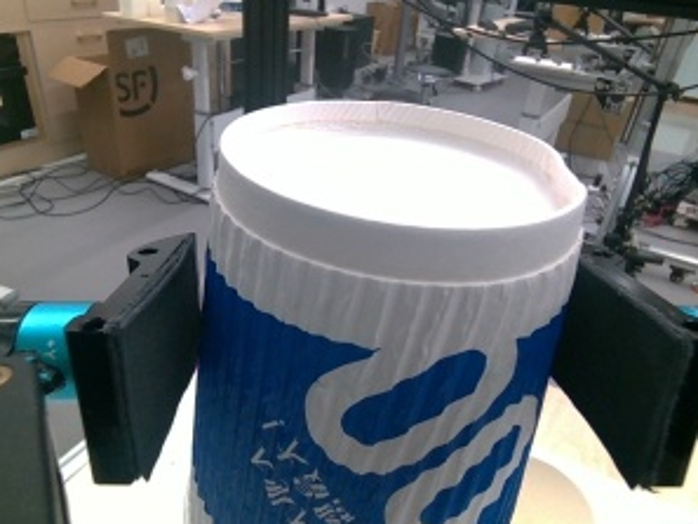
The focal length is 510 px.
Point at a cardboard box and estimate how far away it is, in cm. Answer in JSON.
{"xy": [132, 90], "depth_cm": 222.0}
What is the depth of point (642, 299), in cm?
7.3
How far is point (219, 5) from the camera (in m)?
2.005
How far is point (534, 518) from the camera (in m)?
0.326
